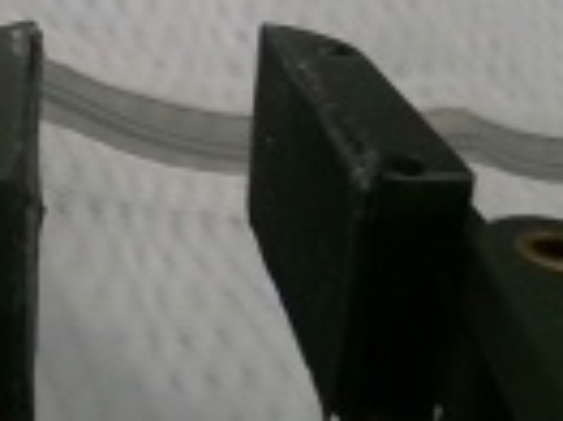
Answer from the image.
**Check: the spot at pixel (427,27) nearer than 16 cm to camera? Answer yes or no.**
no

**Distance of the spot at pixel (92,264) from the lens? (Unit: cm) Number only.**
15.9

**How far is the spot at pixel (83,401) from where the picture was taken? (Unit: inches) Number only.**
6.0

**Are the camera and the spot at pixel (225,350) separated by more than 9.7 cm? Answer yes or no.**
yes

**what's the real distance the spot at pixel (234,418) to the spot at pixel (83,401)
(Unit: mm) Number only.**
27

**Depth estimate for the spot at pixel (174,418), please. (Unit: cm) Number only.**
15.9

